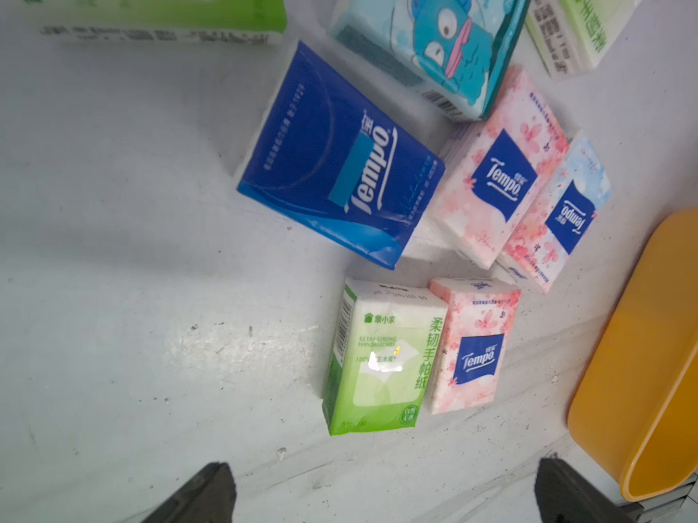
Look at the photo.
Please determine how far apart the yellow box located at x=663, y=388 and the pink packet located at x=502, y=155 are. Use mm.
202

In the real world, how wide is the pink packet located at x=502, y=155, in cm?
5.0

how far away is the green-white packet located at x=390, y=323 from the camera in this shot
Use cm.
15.4

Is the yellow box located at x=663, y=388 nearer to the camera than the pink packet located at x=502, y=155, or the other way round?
pink packet

